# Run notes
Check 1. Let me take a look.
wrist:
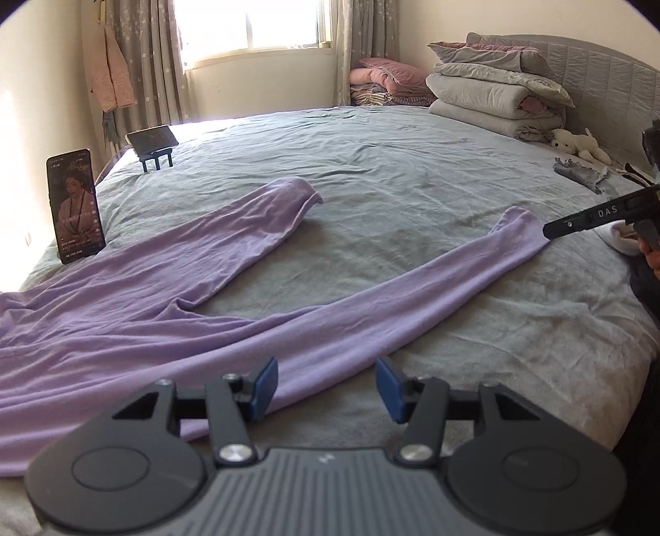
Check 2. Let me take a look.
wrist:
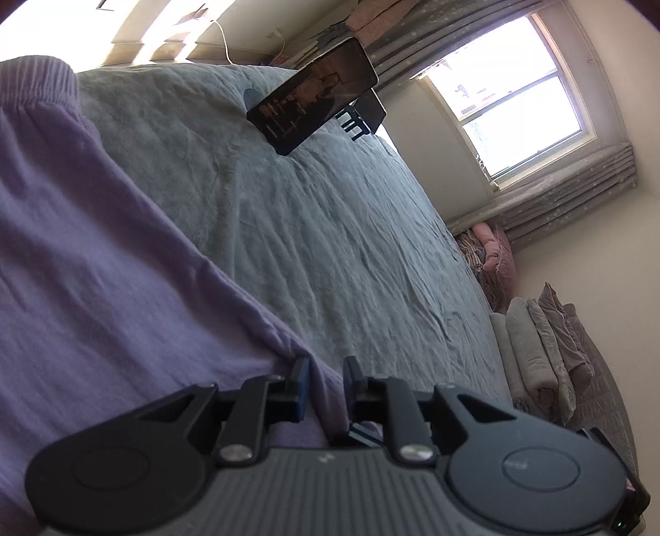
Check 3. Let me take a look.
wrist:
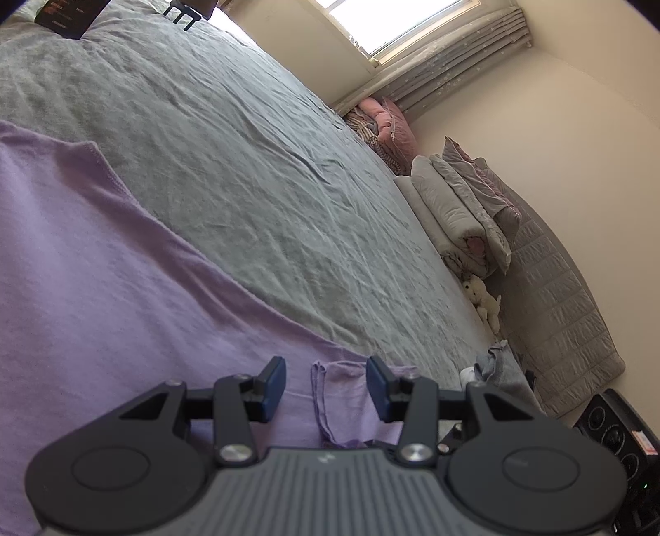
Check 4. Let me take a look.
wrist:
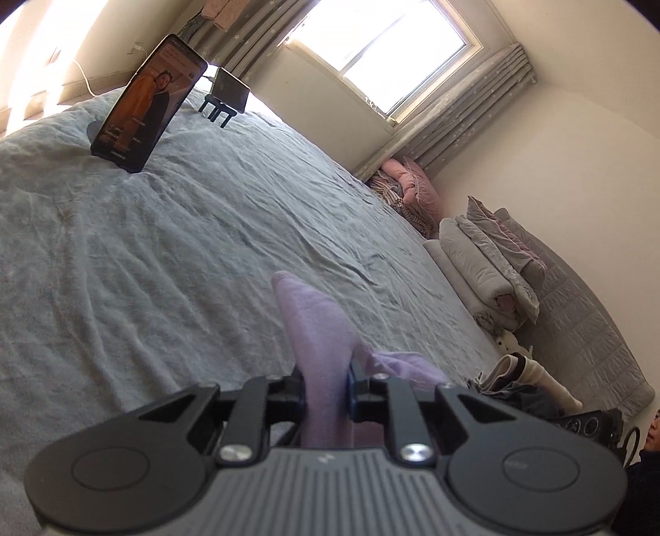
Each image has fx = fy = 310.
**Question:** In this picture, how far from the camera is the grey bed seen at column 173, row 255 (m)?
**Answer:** Approximately 0.243 meters.

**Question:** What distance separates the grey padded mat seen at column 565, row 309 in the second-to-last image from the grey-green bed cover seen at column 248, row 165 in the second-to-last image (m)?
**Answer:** Approximately 1.733 meters.

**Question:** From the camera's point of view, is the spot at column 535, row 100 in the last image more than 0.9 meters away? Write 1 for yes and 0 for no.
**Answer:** 1

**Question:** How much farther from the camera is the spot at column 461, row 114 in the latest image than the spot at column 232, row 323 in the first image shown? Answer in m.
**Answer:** 2.104 meters.

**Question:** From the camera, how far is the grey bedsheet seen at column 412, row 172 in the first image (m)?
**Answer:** Approximately 0.521 meters.

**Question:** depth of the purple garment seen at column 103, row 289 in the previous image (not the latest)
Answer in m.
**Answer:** Approximately 0.106 meters.

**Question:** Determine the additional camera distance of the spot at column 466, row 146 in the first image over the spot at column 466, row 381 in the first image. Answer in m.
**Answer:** Approximately 0.582 meters.

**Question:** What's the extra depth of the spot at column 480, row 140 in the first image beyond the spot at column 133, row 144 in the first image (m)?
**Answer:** Approximately 0.266 meters.

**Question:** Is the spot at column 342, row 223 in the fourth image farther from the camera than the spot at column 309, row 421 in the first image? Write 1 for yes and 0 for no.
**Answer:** 1

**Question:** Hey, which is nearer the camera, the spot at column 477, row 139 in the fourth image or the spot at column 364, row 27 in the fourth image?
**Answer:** The spot at column 364, row 27 in the fourth image.

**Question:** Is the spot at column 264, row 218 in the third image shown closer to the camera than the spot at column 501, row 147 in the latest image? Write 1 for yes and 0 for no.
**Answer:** 1

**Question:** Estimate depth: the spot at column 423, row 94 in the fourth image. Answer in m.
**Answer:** Approximately 2.334 meters.

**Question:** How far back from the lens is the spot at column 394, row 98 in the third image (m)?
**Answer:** Approximately 2.319 meters.

